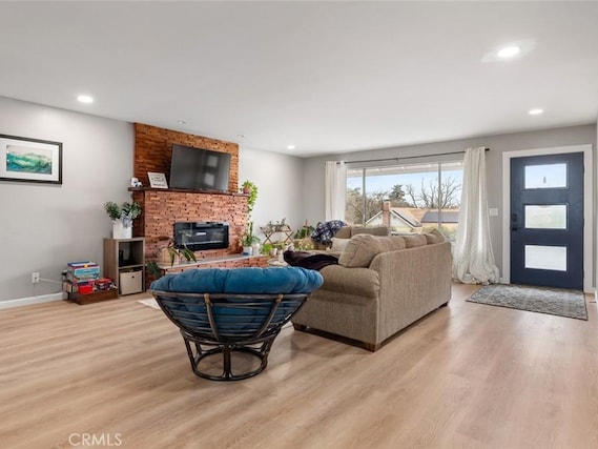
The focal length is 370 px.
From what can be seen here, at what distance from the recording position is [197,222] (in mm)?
5928

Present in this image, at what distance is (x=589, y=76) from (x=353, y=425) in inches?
147

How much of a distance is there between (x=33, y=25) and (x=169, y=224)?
3.28 m

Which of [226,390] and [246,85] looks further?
[246,85]

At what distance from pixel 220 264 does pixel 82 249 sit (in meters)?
1.96

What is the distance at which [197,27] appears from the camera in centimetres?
253

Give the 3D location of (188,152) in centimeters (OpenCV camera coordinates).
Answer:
(-172, -111, 566)

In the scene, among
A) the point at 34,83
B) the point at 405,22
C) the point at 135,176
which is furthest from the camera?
the point at 135,176

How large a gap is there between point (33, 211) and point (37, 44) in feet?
7.31

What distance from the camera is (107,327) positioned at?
341cm

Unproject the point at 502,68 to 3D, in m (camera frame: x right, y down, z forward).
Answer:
(1.78, -1.36, 3.29)

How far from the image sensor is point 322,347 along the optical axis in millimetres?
2972

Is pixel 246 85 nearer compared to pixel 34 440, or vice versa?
pixel 34 440

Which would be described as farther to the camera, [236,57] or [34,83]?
[34,83]

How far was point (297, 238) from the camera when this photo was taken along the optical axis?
25.7 ft

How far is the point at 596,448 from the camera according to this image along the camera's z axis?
1739mm

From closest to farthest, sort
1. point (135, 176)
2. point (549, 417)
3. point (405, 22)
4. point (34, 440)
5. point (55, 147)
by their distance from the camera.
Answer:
point (34, 440) → point (549, 417) → point (405, 22) → point (55, 147) → point (135, 176)

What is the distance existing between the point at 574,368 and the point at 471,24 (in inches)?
97.1

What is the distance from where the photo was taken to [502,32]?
2630 mm

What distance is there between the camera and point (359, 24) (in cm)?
250

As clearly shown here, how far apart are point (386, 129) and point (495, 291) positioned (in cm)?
277

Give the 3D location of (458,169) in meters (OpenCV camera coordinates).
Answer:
(2.77, -0.95, 6.51)

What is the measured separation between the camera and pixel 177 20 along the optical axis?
2431mm
